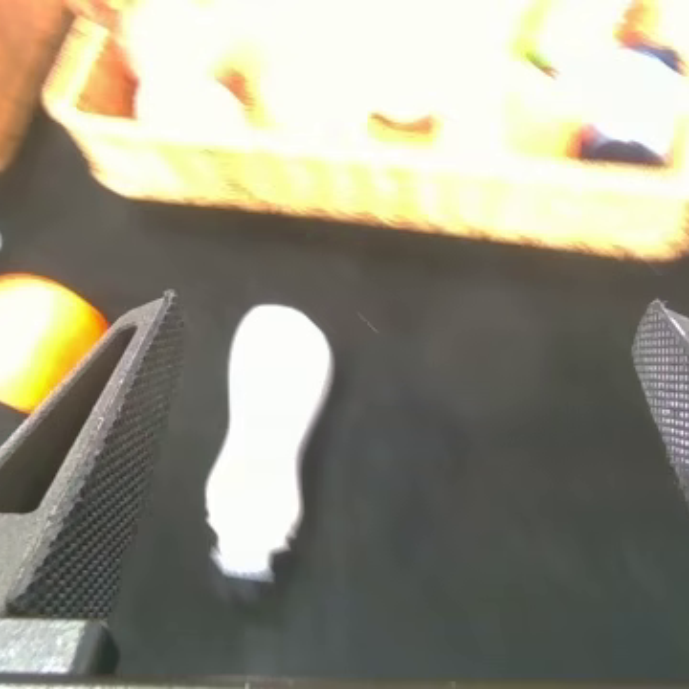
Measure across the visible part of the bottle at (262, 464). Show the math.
Physical size ≈ 14.5 cm
Edges: (243, 580), (290, 308)
Size in pixels = sqrt((290 - 243)^2 + (580 - 308)^2) = 276 px
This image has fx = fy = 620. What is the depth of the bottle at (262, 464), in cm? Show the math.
Depth = focal length * physical size / size in pixels = 620 * 14.5 / 276 = 32.6 cm
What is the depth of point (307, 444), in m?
0.355
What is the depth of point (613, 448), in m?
0.339
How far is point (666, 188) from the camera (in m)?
0.329
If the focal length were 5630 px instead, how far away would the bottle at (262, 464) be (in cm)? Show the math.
Depth = focal length * physical size / size in pixels = 5630 * 14.5 / 276 = 295.8 cm
